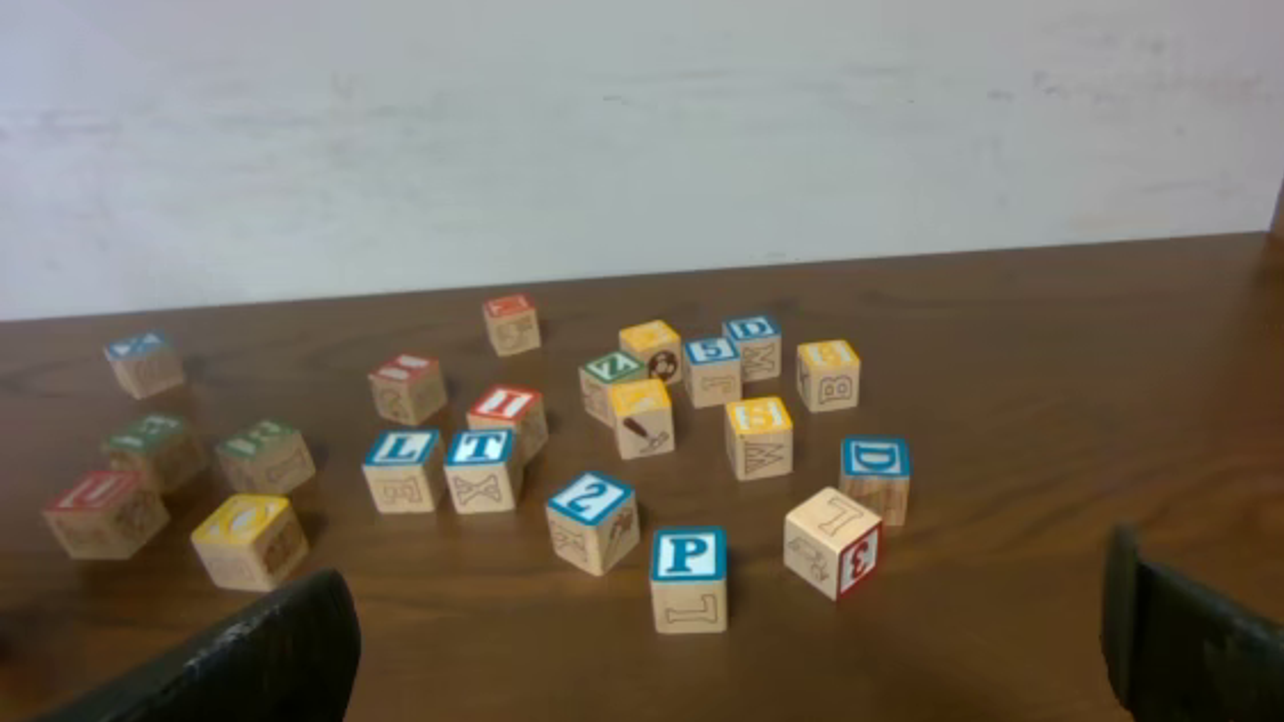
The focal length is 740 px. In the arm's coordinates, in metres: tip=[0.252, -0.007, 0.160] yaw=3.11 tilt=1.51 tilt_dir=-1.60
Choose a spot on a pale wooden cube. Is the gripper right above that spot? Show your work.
Pale wooden cube: at (252, 544)
Spot straight below the gripper: below the picture
Offset right in the picture ≈ -0.210 m
Offset up in the picture ≈ 0.171 m
Picture right, in the arm's axes = (cos(yaw), sin(yaw)) = (cos(3.11), sin(3.11)) = (-1.000, 0.032)
Picture up, in the arm's axes = (-sin(yaw), cos(yaw)) = (-0.032, -1.000)
Move = offset right * picture right + offset up * picture up = -0.210 * (-1.000, 0.032) + 0.171 * (-0.032, -1.000) = (0.205, -0.178) m
Target = tip + move = (0.252, -0.007) + (0.205, -0.178) = (0.457, -0.185) m
Distance to move = sqrt(0.205^2 + (-0.178)^2) = 0.271 m
Lined up (within 0.02 m)? 0.271 >= 0.02, so no
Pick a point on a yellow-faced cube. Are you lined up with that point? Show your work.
Yellow-faced cube: at (759, 419)
Spot straight below the gripper: below the picture
Offset right in the picture ≈ 0.009 m
Offset up in the picture ≈ 0.257 m
Picture right, in the arm's axes = (cos(yaw), sin(yaw)) = (cos(3.11), sin(3.11)) = (-1.000, 0.032)
Picture up, in the arm's axes = (-sin(yaw), cos(yaw)) = (-0.032, -1.000)
Move = offset right * picture right + offset up * picture up = 0.009 * (-1.000, 0.032) + 0.257 * (-0.032, -1.000) = (-0.017, -0.257) m
Target = tip + move = (0.252, -0.007) + (-0.017, -0.257) = (0.235, -0.264) m
Distance to move = sqrt((-0.017)^2 + (-0.257)^2) = 0.258 m
Lined up (within 0.02 m)? 0.258 >= 0.02, so no
